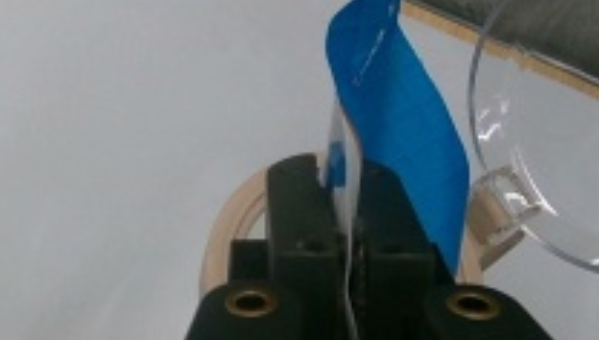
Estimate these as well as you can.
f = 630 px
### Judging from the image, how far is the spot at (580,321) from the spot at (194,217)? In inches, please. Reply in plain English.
Going straight from the spot at (580,321) to the spot at (194,217) covers 7.2 in.

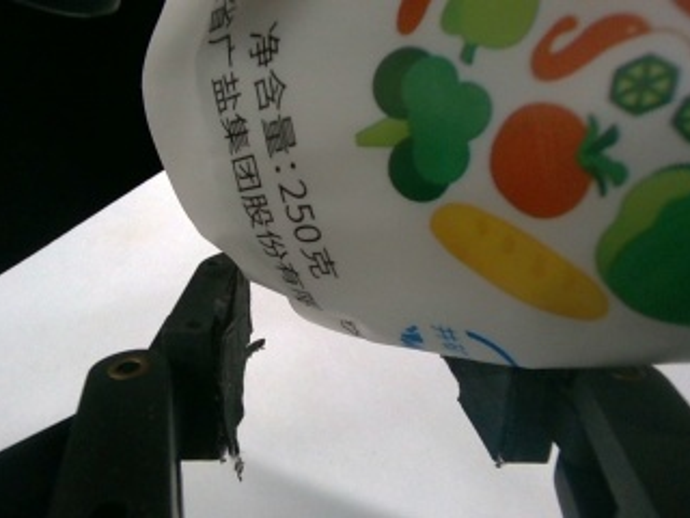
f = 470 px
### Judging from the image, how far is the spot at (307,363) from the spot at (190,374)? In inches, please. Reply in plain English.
Going straight from the spot at (307,363) to the spot at (190,374) covers 5.7 in.

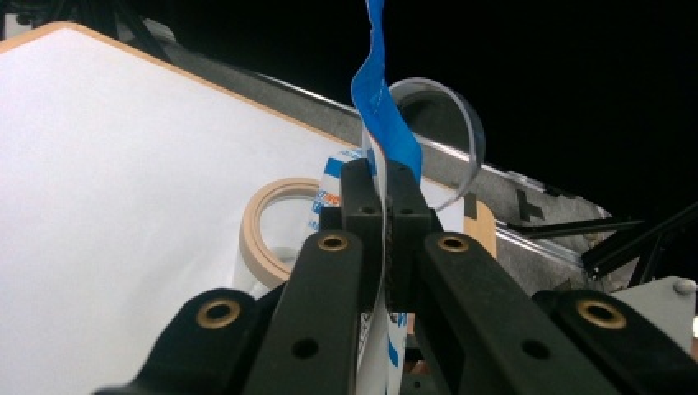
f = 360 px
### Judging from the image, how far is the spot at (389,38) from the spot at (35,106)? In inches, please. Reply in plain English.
Going straight from the spot at (389,38) to the spot at (35,106) covers 41.2 in.

